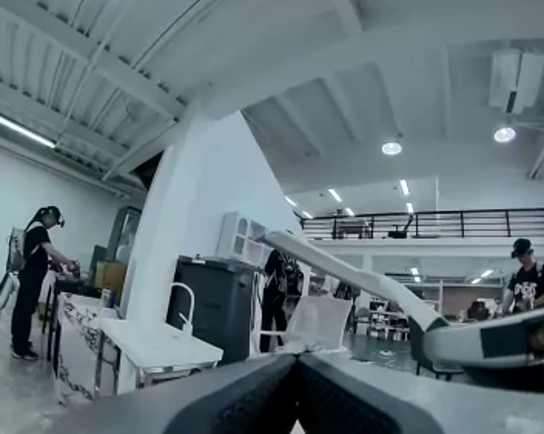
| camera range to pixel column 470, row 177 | 535.0 centimeters |
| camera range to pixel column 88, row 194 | 397.6 centimeters |
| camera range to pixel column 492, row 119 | 447.5 centimeters |
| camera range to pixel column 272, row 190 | 437.4 centimeters |
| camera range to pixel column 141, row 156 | 314.3 centimeters |
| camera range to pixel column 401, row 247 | 553.9 centimeters |
